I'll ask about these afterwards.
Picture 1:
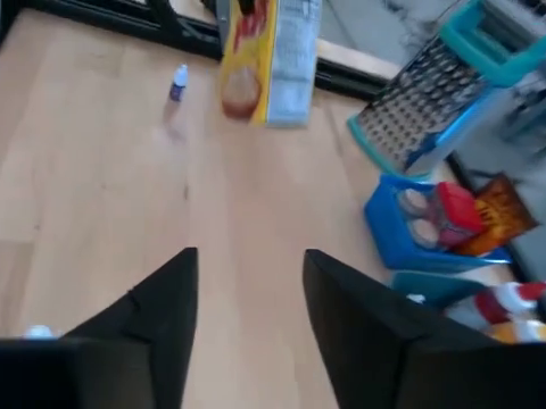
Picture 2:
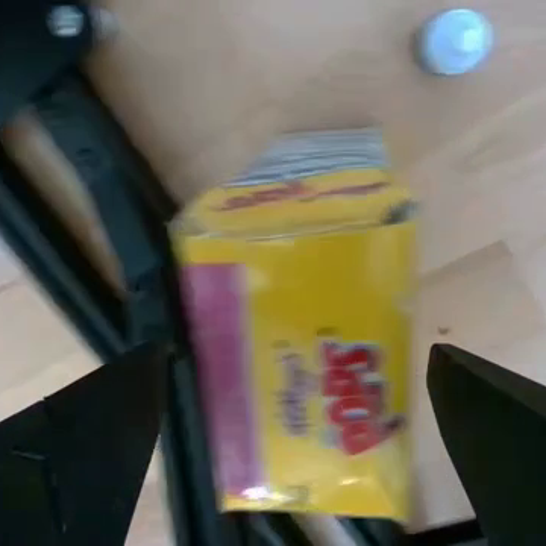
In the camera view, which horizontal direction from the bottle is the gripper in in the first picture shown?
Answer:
Left.
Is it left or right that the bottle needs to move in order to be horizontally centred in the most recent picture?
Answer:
Left.
